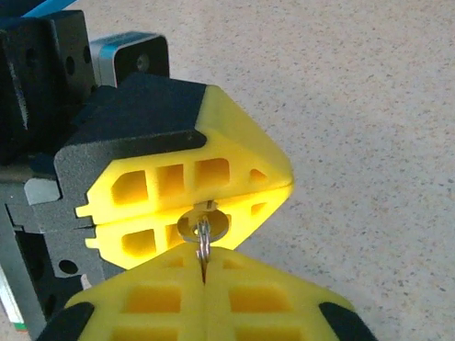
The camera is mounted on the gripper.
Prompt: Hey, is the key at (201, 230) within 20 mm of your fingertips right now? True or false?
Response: true

